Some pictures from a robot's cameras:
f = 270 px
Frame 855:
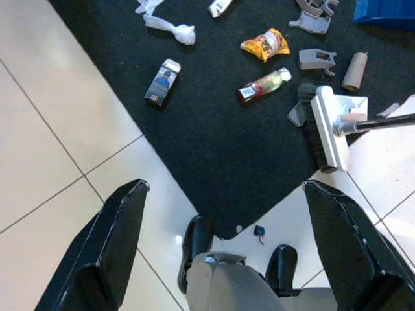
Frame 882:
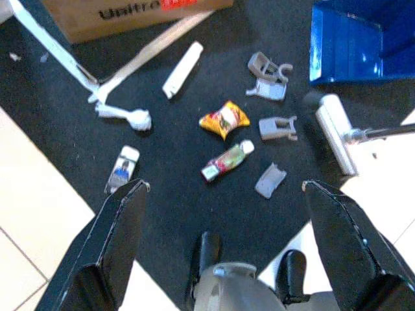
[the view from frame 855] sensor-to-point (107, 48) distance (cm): 68
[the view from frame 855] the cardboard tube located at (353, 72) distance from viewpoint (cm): 73
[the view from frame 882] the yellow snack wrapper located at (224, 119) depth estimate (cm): 67
